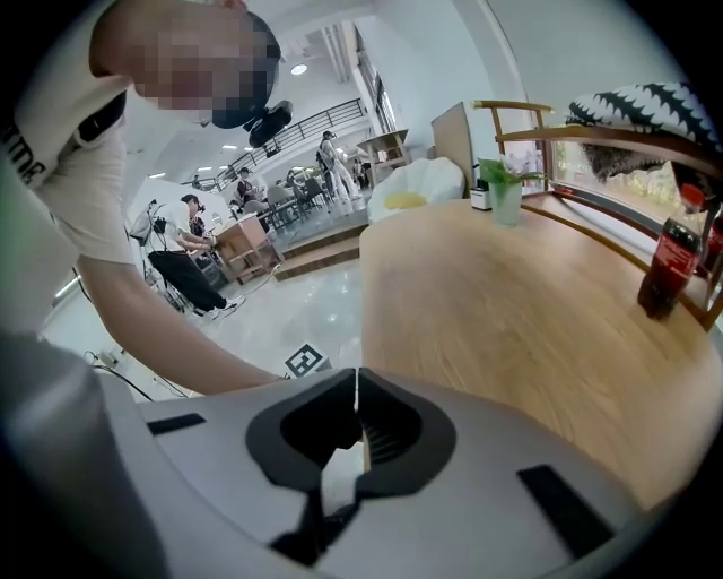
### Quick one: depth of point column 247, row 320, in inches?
approximately 52 in

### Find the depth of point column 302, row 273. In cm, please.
approximately 169 cm

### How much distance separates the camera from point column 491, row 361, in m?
approximately 0.13 m

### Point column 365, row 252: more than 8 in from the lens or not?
yep

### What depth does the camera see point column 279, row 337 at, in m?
approximately 1.02 m

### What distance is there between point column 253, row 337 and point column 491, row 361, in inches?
approximately 53 in

